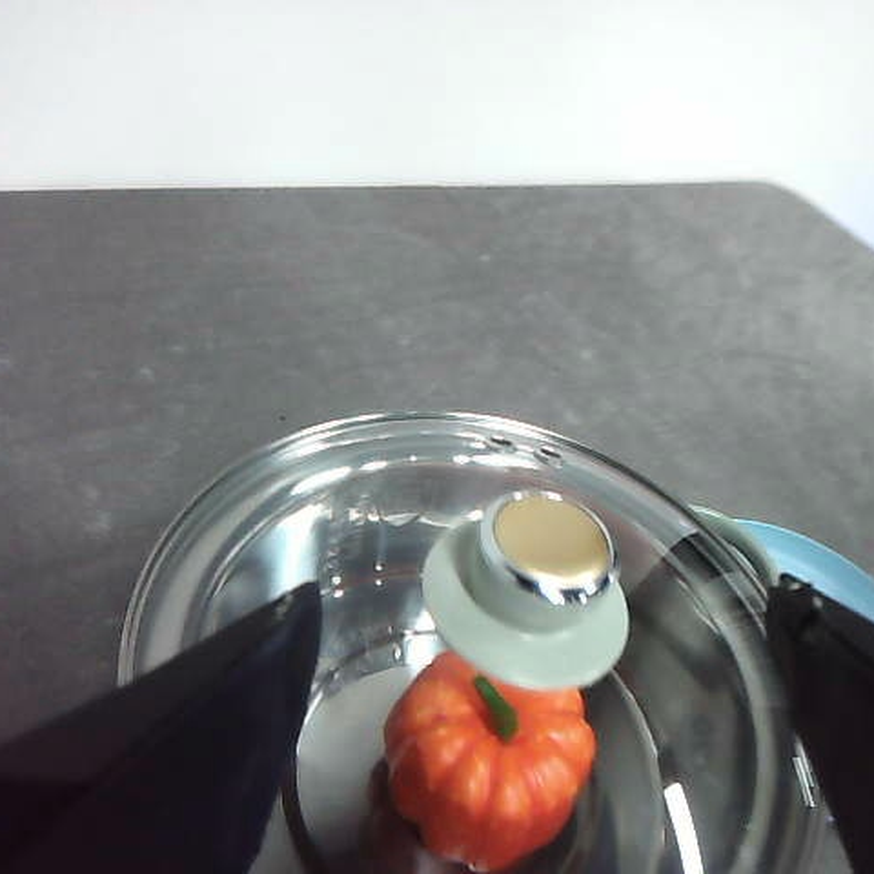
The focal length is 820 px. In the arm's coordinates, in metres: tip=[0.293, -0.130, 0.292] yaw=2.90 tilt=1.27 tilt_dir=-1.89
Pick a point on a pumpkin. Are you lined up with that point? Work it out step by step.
Pumpkin: at (490, 760)
Going straight down, the gripper lands: below the image
Gap right in the image ~ 0.024 m
Gap up in the image ~ 0.077 m
Image right, in the arm's axes = (cos(yaw), sin(yaw)) = (cos(2.90), sin(2.90)) = (-0.971, 0.239)
Image up, in the arm's axes = (-sin(yaw), cos(yaw)) = (-0.239, -0.971)
Move = gap right * image right + gap up * image up = 0.024 * (-0.971, 0.239) + 0.077 * (-0.239, -0.971) = (-0.042, -0.069) m
Goal = tip + move = (0.293, -0.130) + (-0.042, -0.069) = (0.251, -0.199) m
Distance to move = sqrt((-0.042)**2 + (-0.069)**2) = 0.081 m
Lined up (within 0.02 m)? 0.081 >= 0.02, so no
